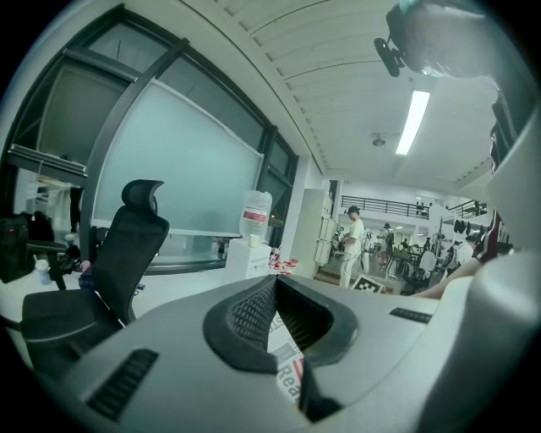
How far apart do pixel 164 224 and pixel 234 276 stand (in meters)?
0.776

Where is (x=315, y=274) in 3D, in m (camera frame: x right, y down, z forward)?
(0.972, 1.334, 2.680)

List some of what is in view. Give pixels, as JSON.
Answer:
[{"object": "white book", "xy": [291, 372]}]

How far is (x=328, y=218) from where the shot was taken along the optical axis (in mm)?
2386

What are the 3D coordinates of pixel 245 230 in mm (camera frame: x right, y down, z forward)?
(-237, 130, 1102)

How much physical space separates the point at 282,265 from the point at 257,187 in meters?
1.216

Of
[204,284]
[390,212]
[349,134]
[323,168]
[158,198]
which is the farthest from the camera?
[390,212]

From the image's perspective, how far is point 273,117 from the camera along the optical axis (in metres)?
1.673

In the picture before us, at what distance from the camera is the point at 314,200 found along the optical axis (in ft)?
7.458

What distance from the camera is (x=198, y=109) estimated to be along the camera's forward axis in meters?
0.950

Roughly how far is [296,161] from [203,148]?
1.968 m

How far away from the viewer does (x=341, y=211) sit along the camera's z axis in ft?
21.730

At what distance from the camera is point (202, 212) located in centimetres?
125.3

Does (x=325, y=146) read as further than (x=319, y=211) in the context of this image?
Yes

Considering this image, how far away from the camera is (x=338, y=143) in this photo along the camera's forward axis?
222.6 centimetres

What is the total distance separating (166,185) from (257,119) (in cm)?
158.1

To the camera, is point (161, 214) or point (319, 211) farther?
point (319, 211)

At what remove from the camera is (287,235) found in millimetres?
2425
